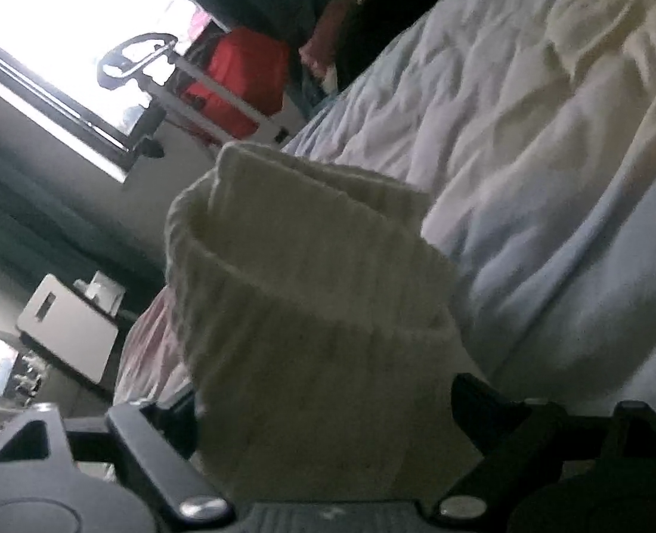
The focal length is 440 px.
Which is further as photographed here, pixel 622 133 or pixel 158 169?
pixel 158 169

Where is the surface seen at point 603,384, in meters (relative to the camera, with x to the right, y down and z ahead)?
(0.106, 0.045, 0.142)

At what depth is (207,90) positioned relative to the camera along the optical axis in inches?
47.73

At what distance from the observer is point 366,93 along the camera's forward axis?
1.612 feet

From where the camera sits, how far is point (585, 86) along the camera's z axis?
23.4 centimetres

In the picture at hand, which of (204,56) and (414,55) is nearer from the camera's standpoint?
(414,55)

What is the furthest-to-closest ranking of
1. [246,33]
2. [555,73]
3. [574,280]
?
[246,33], [555,73], [574,280]

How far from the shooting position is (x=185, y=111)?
1.060 meters

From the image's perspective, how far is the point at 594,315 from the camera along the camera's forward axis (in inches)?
6.25

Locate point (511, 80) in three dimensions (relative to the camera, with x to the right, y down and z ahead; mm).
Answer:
(139, -143, 296)

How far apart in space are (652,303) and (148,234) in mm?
2019

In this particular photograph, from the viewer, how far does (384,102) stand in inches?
17.85

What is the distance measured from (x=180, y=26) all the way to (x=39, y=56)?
2.347ft

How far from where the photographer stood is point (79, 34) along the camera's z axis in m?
1.482

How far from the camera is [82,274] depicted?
6.187ft

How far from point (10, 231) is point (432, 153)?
2098mm

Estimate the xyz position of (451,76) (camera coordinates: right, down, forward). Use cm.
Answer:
(11.3, -17.7, 37.4)

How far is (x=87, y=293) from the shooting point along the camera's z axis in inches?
66.09

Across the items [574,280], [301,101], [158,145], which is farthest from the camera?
[158,145]

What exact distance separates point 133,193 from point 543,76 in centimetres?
184.5

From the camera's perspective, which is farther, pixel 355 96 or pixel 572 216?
pixel 355 96

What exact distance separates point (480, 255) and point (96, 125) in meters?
1.975

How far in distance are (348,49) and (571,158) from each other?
0.961 m
